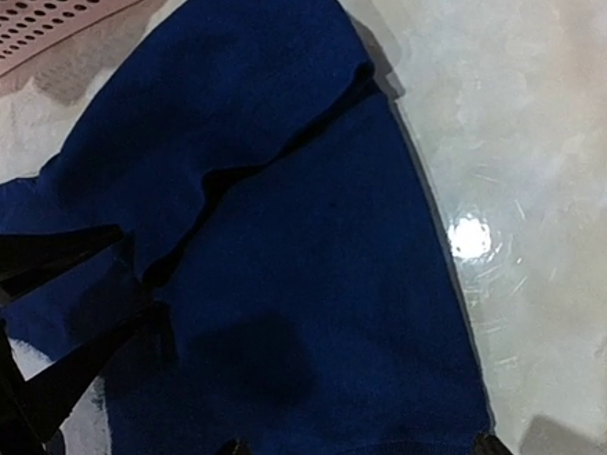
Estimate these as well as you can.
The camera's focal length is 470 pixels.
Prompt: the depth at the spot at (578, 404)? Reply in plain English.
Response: The spot at (578, 404) lies at roughly 11.5 cm from the camera.

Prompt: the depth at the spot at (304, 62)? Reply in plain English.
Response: The spot at (304, 62) lies at roughly 16.4 cm from the camera.

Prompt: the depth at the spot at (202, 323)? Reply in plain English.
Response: The spot at (202, 323) lies at roughly 18.8 cm from the camera.

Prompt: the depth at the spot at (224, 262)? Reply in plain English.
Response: The spot at (224, 262) lies at roughly 18.6 cm from the camera.

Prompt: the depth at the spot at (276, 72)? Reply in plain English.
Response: The spot at (276, 72) lies at roughly 17.1 cm from the camera.

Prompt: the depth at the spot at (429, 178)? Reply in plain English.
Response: The spot at (429, 178) lies at roughly 15.0 cm from the camera.

